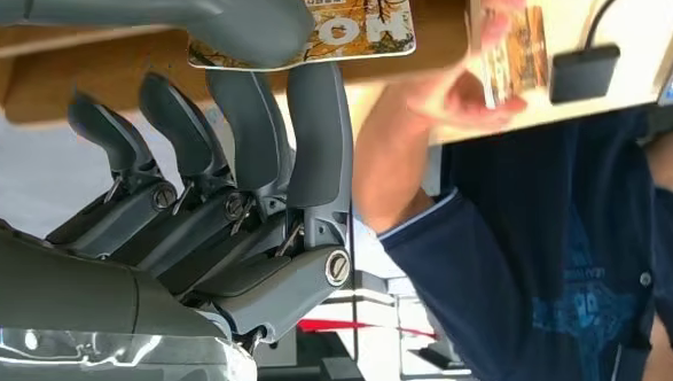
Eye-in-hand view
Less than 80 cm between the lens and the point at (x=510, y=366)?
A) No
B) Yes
B
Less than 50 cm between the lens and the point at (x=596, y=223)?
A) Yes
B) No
B
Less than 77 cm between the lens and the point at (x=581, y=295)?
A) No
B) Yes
B
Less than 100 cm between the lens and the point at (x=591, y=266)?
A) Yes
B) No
A
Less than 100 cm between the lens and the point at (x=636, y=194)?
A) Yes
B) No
A
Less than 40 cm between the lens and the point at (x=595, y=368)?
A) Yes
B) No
B
